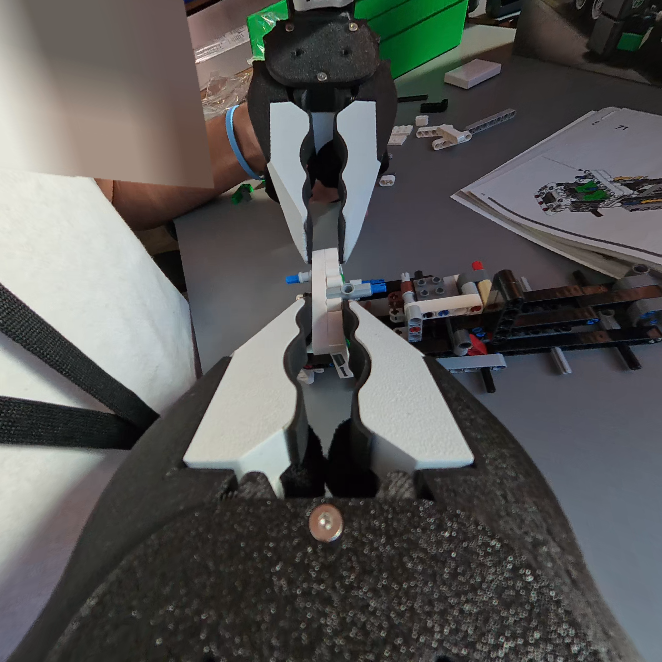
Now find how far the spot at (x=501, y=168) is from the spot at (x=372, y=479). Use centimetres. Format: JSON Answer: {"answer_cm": 29.4}
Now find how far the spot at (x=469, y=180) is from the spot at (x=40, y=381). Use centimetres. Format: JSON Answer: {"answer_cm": 34.6}
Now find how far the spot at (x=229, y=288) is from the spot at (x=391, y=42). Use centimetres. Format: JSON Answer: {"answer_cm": 42.9}
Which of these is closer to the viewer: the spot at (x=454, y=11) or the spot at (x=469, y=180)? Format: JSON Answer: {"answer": "spot at (x=469, y=180)"}
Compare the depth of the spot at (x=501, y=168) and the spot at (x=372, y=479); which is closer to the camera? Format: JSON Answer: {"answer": "spot at (x=372, y=479)"}
